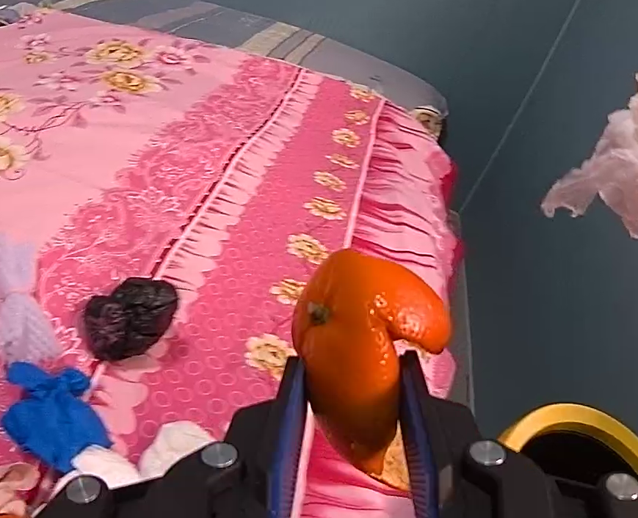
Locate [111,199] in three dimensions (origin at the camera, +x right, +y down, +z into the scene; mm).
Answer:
(-250, -70, 500)

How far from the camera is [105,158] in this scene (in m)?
0.556

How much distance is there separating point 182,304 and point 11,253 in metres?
0.178

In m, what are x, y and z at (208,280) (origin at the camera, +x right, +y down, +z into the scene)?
(-0.115, 0.022, 0.460)

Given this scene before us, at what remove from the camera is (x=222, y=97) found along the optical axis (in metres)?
0.785

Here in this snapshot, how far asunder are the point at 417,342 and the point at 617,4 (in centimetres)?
143.5

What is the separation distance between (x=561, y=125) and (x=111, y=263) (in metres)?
1.248

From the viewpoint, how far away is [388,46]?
1545mm

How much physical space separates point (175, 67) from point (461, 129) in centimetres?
118.7

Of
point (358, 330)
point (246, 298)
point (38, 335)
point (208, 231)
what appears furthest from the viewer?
point (208, 231)

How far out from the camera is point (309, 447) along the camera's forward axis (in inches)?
13.47

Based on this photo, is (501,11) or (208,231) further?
(501,11)

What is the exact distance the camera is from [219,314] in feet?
1.419

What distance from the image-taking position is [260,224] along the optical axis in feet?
1.814

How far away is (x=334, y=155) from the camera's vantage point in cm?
76.5

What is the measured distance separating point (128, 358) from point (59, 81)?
0.600 m

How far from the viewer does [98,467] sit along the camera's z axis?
0.238 metres

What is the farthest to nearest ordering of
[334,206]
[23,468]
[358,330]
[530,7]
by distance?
1. [530,7]
2. [334,206]
3. [23,468]
4. [358,330]

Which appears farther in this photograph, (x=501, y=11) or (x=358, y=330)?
(x=501, y=11)

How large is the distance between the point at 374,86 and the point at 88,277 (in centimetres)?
103.8

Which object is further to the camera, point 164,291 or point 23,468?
point 164,291

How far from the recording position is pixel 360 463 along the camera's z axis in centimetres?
11.3

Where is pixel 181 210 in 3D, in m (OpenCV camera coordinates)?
(-0.167, -0.058, 0.529)
